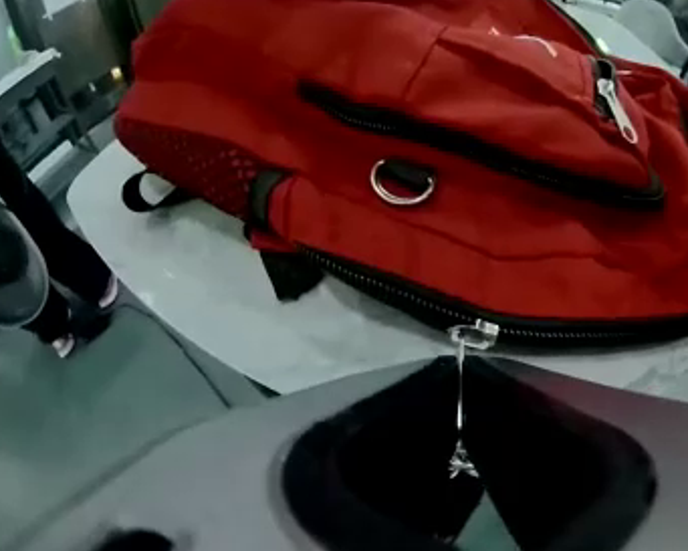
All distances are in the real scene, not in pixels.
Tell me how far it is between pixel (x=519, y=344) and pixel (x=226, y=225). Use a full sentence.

Measured point to point, pixel (x=519, y=344) and pixel (x=226, y=225) are 170 mm apart.

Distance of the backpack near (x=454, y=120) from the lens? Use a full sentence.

In camera coordinates, the backpack near (x=454, y=120) has a depth of 112 mm.

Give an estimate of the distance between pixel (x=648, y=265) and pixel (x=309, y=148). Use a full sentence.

Measured point to point, pixel (x=648, y=265) and pixel (x=309, y=148) are 174 mm apart.

